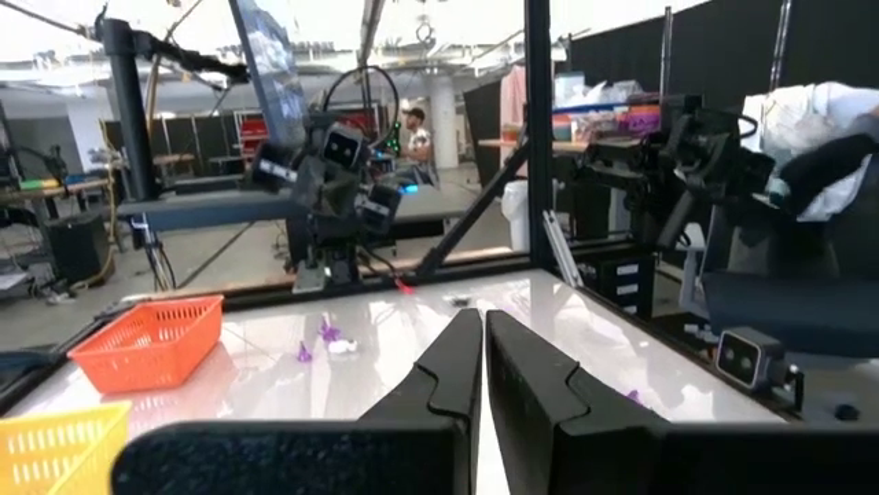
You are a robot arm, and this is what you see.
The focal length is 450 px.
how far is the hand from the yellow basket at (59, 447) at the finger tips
Distance is 427 millimetres.

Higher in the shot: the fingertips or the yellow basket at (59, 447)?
In the shot, the fingertips appear higher than the yellow basket at (59, 447).

